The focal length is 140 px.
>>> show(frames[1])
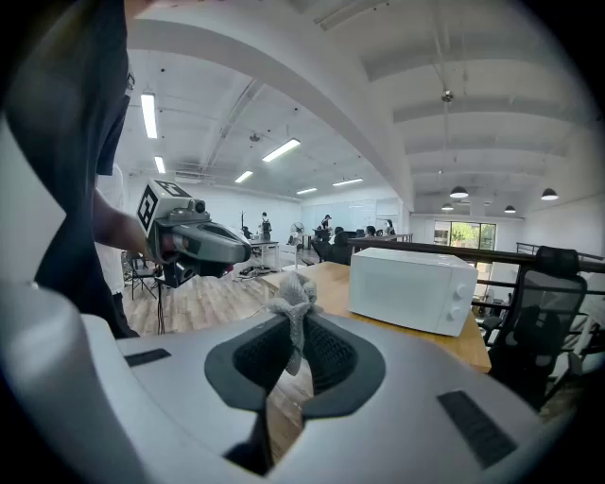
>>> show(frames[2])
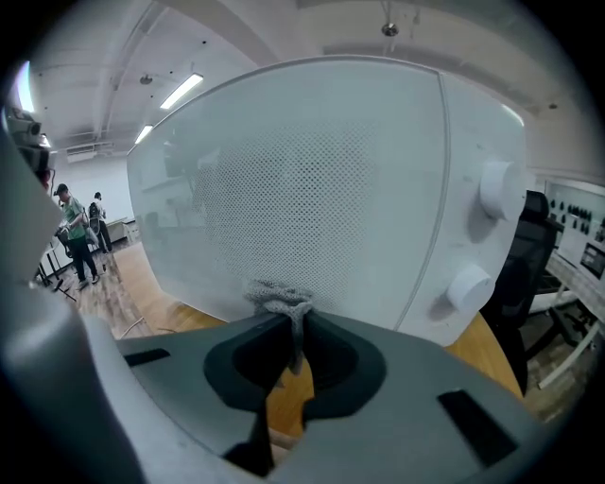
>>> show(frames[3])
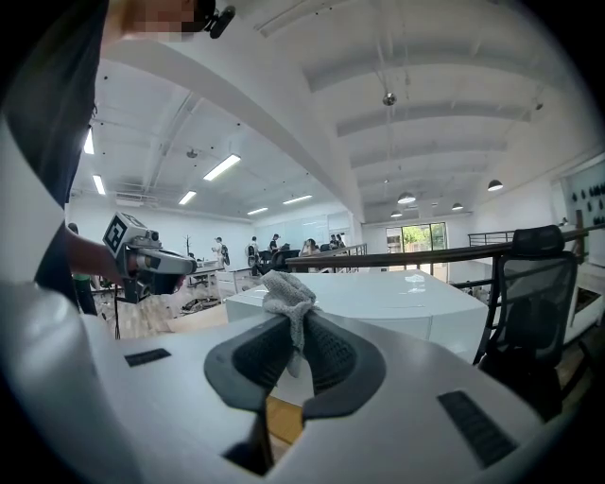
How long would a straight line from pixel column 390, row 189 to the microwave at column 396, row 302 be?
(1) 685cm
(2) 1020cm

(1) 685cm

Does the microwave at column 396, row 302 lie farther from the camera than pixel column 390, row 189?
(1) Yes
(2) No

(2) No

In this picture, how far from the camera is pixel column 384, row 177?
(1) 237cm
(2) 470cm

(2) 470cm

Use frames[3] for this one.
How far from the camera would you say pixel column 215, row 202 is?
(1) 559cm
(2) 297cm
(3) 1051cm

(1) 559cm

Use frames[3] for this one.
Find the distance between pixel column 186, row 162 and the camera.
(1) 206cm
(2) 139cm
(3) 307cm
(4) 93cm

(3) 307cm

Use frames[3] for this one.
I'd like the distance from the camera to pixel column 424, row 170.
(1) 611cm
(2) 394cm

(2) 394cm

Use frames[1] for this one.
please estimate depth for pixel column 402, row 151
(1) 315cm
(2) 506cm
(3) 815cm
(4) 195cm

(1) 315cm

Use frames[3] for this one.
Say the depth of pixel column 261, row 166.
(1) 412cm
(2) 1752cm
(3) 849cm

(1) 412cm

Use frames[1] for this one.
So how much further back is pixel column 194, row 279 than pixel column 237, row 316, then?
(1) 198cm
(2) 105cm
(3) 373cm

(2) 105cm

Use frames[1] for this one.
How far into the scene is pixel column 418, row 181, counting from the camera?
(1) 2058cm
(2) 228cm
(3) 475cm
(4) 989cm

(3) 475cm

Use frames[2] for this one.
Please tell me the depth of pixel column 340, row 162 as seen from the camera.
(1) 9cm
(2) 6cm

(1) 9cm

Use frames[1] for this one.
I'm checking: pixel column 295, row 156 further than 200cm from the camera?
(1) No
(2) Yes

(2) Yes

